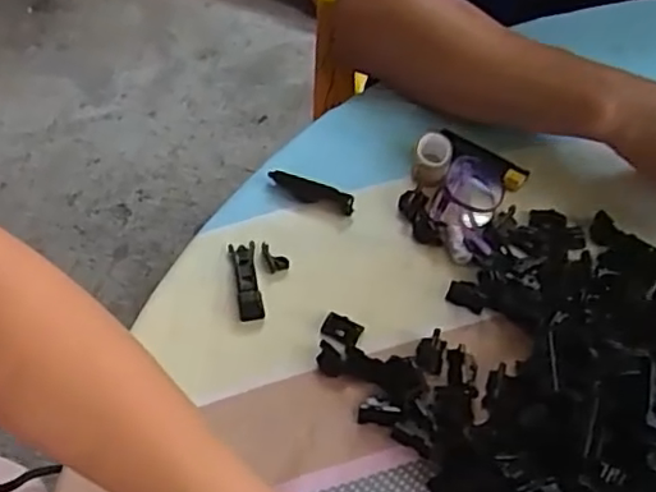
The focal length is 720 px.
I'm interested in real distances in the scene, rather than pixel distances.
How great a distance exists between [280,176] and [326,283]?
10.3 cm

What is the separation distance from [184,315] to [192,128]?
1272mm

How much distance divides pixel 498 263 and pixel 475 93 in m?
0.145

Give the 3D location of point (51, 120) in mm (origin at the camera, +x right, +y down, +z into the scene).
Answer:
(-696, -316, 1801)

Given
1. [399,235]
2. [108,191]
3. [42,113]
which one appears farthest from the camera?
[42,113]

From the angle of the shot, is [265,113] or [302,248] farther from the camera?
[265,113]

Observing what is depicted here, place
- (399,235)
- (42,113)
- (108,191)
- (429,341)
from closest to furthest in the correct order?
(429,341)
(399,235)
(108,191)
(42,113)

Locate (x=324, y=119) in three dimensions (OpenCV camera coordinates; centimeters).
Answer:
(-0.4, -11.2, 64.4)

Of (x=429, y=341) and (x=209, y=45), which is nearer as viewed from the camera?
(x=429, y=341)

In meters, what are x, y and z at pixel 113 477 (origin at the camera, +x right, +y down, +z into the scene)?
(-0.100, 0.107, 0.329)

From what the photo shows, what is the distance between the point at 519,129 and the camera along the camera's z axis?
2.007ft

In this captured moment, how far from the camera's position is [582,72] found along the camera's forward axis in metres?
0.548

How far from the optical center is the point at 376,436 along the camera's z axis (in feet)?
1.600

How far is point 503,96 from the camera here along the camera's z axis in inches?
22.70

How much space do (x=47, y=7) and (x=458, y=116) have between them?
5.591 ft

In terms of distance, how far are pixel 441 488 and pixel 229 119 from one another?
4.639ft

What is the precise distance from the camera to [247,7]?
1.979m

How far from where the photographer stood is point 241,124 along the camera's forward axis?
172.7cm

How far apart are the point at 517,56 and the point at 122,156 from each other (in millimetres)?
1276

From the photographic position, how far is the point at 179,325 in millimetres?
523

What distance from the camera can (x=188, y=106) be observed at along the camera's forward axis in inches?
69.41

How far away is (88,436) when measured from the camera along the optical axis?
0.318m

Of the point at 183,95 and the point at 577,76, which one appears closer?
the point at 577,76
